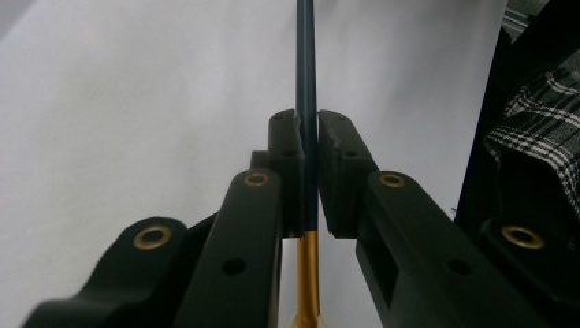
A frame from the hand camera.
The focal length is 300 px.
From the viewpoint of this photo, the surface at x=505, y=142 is 17 centimetres away.
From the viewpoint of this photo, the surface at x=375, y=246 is 8 centimetres away.
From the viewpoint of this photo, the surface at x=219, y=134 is 17 centimetres away.
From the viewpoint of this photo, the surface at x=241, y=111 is 18 centimetres away.
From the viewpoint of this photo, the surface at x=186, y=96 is 18 centimetres away.
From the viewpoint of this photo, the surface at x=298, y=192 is 9 centimetres away.
